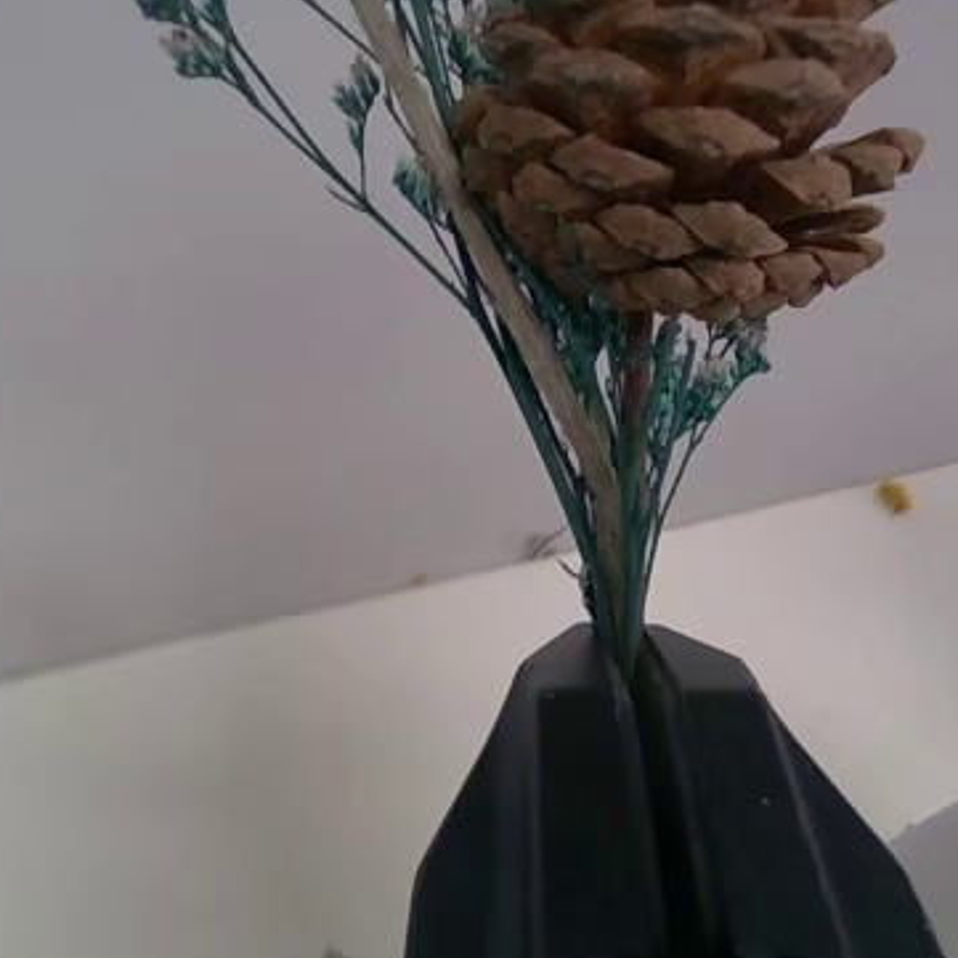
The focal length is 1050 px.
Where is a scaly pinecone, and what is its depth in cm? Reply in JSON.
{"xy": [688, 123], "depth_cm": 8.5}
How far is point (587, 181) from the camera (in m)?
0.087
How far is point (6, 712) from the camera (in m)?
0.257
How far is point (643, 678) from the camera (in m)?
0.089
